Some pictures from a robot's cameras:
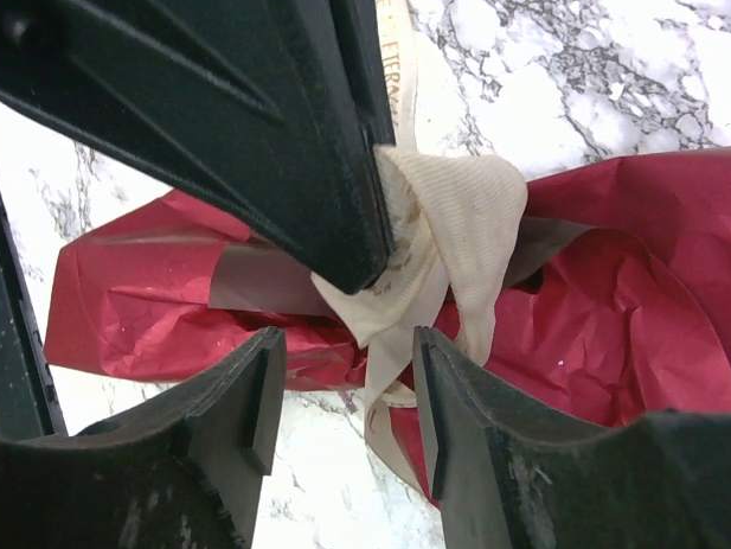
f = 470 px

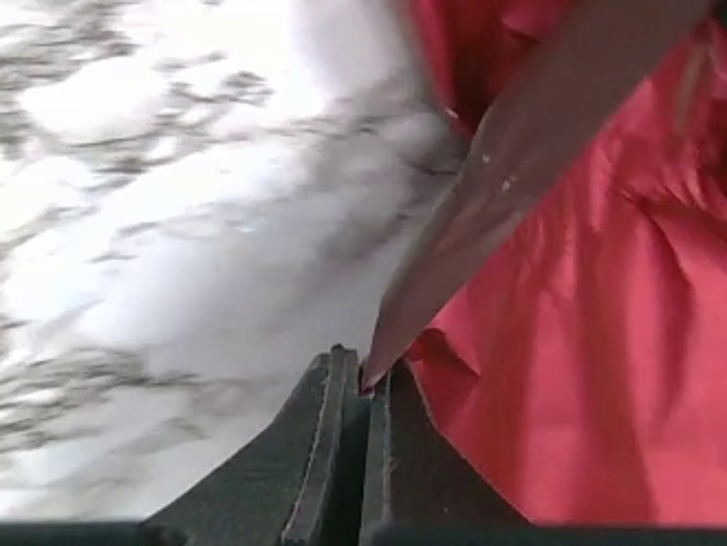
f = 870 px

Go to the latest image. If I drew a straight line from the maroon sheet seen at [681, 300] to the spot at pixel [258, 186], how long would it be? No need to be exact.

~13 centimetres.

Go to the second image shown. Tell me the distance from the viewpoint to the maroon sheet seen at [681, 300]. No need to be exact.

~25 centimetres.

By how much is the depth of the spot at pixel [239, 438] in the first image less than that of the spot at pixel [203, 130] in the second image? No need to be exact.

16 centimetres.

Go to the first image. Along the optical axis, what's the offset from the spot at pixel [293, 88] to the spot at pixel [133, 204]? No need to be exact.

~26 centimetres.

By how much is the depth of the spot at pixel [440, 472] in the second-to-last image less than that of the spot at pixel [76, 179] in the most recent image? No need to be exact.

14 centimetres.

